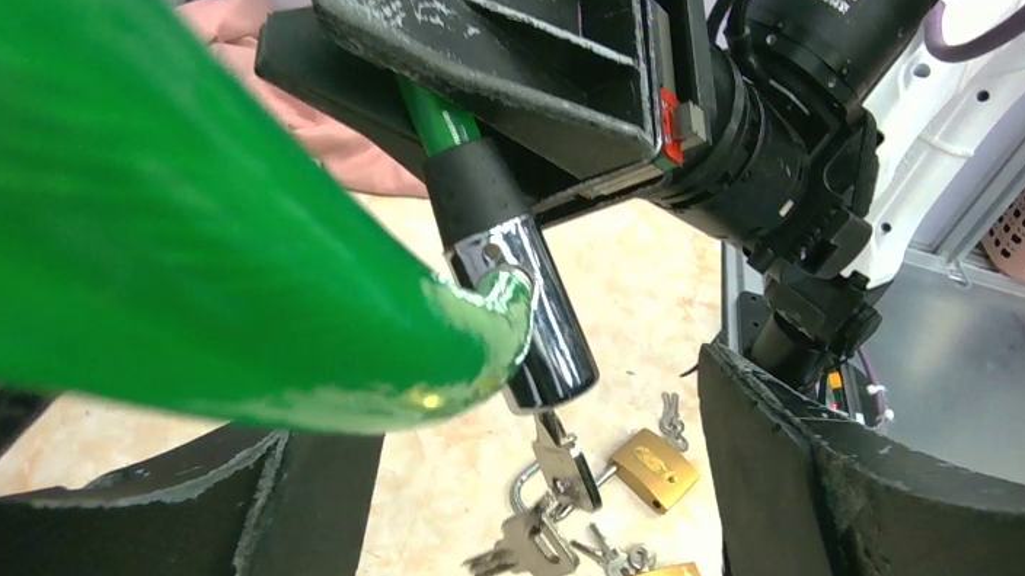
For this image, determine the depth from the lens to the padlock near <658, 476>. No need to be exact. About 0.47 m
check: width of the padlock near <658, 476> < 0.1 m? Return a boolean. True
